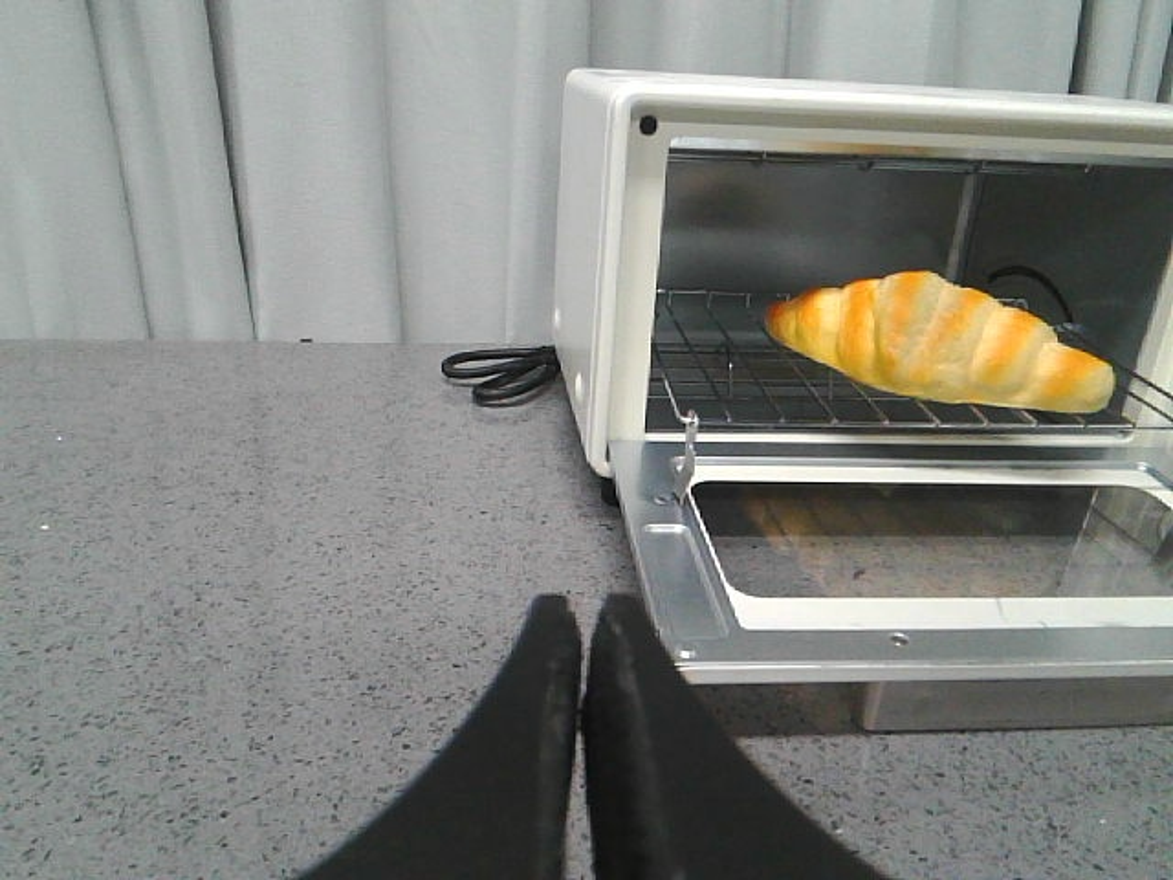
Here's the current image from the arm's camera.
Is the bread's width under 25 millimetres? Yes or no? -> No.
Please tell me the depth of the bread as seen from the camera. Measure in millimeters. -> 407
